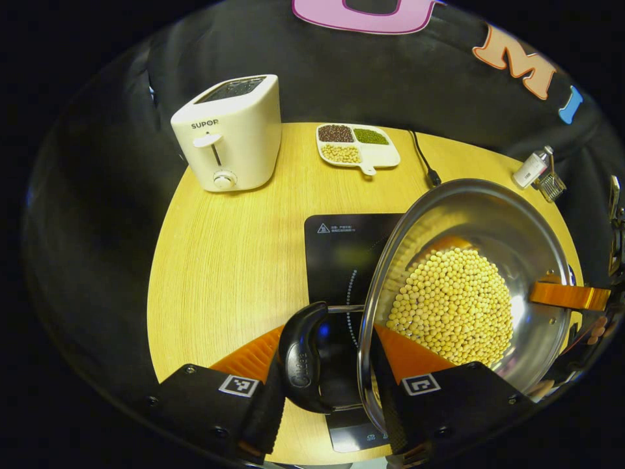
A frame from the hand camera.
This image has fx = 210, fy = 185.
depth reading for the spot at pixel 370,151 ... 34 centimetres.
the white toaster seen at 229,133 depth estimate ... 21 centimetres.
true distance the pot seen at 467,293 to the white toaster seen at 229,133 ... 33 centimetres.
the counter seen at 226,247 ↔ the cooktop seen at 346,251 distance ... 15 centimetres.
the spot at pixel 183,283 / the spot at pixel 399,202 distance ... 33 centimetres.
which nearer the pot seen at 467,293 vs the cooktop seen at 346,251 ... The pot.
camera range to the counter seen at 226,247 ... 25 centimetres.
